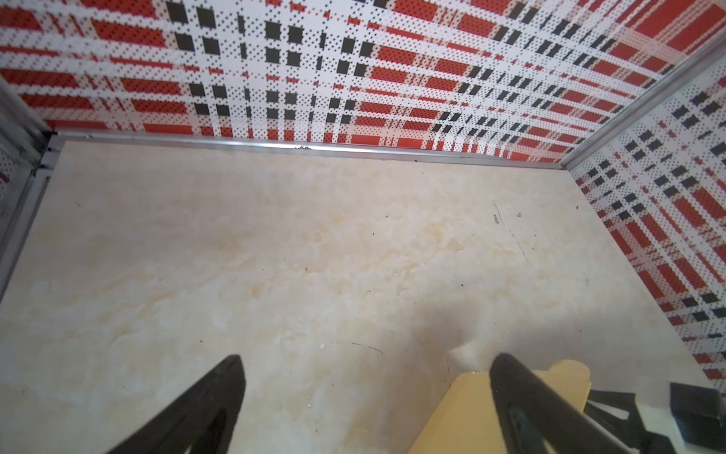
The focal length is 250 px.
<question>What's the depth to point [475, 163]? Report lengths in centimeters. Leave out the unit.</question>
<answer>65.0</answer>
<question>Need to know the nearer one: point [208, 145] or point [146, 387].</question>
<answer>point [146, 387]</answer>
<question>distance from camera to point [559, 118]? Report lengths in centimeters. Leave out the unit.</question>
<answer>65.9</answer>
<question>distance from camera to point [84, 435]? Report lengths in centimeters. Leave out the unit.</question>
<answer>24.1</answer>
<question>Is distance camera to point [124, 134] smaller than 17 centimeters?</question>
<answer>no</answer>
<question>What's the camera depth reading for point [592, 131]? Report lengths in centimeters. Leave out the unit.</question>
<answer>72.0</answer>
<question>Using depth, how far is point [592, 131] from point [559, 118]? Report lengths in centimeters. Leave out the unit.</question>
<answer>15.1</answer>
